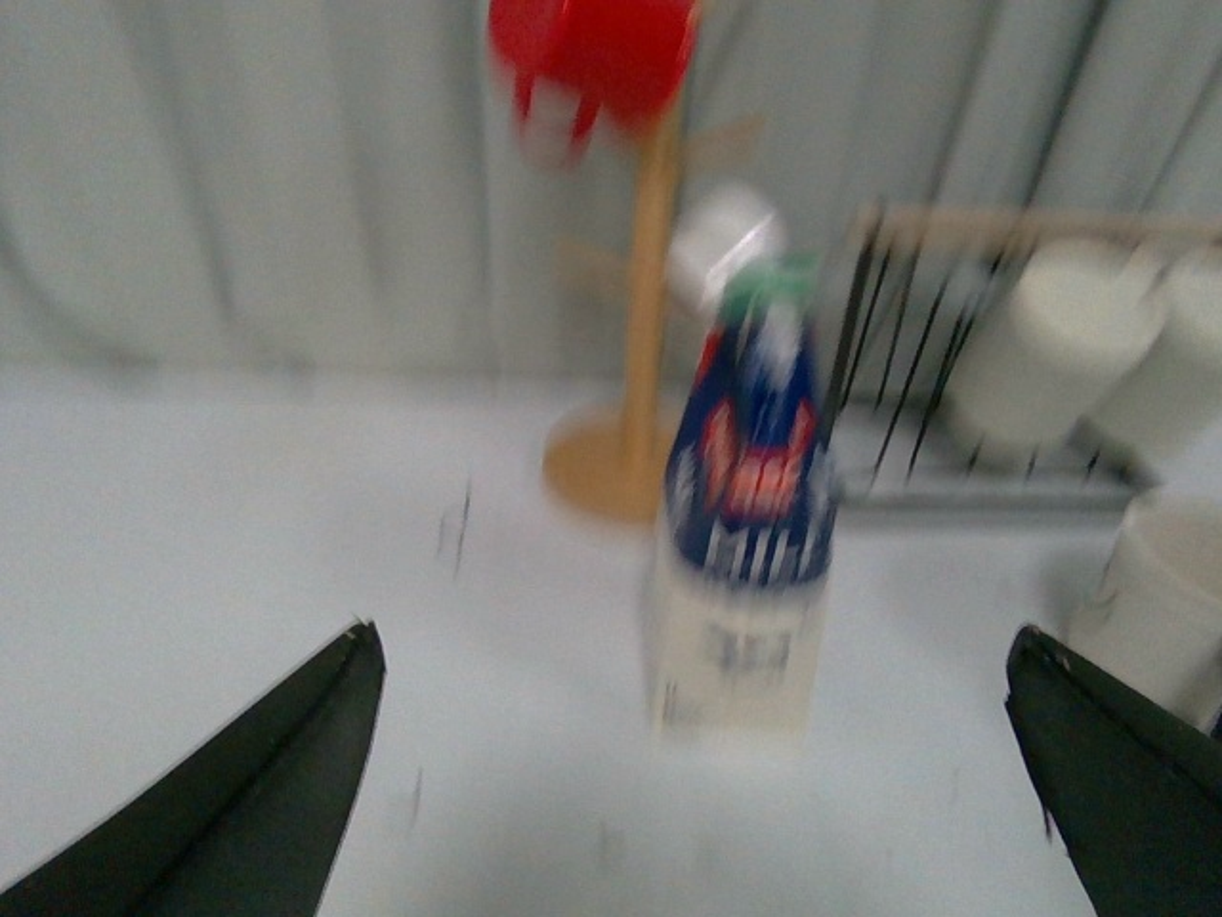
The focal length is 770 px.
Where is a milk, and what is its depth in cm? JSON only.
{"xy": [747, 478], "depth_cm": 25.0}
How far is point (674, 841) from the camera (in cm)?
31.9
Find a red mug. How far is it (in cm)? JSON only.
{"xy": [592, 46], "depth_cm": 31.5}
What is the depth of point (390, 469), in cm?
51.1
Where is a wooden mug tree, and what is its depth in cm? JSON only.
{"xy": [650, 287], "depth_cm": 42.8}
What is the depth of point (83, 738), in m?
0.347
